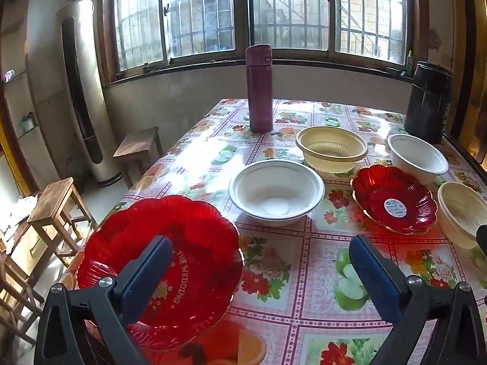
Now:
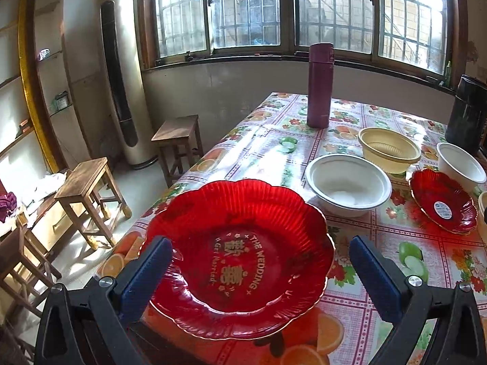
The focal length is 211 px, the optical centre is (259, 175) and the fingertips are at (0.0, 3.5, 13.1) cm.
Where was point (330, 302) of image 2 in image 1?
[252, 318]
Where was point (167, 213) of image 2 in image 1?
[102, 233]
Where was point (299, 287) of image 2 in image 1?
[213, 302]
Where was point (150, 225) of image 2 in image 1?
[87, 245]
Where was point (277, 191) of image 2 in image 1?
[197, 206]
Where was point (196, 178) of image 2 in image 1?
[134, 196]
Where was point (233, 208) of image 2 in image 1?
[160, 226]
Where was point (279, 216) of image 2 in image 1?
[201, 231]
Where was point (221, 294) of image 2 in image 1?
[149, 308]
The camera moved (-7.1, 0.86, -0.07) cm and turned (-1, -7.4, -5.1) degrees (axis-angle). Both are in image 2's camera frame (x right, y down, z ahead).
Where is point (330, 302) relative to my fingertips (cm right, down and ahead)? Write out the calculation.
In image 1: (252, 318)
Lens distortion: too large to triangulate
Estimated depth ≈ 17.9 cm
Right of the camera ≈ 7.3 cm
Down from the camera ≈ 13.2 cm
Offset = (right, down, depth) − fingertips = (7.3, 13.2, 17.9) − (0.0, 3.5, 13.1) = (7.3, 9.7, 4.8) cm
Between the fingers? no
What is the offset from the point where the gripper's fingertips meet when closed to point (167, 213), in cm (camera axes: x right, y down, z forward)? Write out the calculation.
In image 1: (102, 233)
Lens distortion: too large to triangulate
Estimated depth ≈ 23.7 cm
Right of the camera ≈ -11.3 cm
Down from the camera ≈ 4.6 cm
Offset = (right, down, depth) − fingertips = (-11.3, 4.6, 23.7) − (0.0, 3.5, 13.1) = (-11.3, 1.1, 10.6) cm
Between the fingers? no
